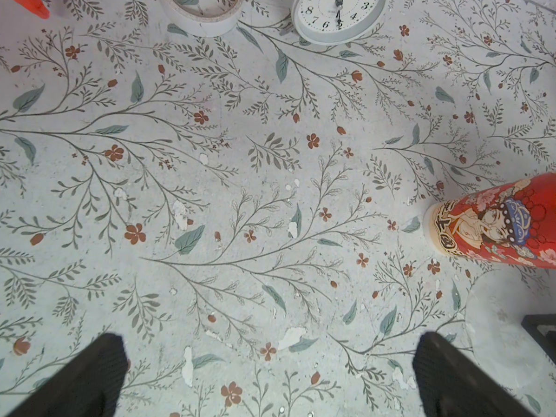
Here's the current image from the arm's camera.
Which image half, left or right, should the arm drop a lid in so it is on the other side from the part of the leak-proof paper at (x=499, y=330)?
left
Of right or left, which half of the picture contains the milk tea cup at (x=529, y=229)?
right
Say someone nudges the leak-proof paper at (x=499, y=330) straight away from the middle of the picture. Would it slide right or left?
right
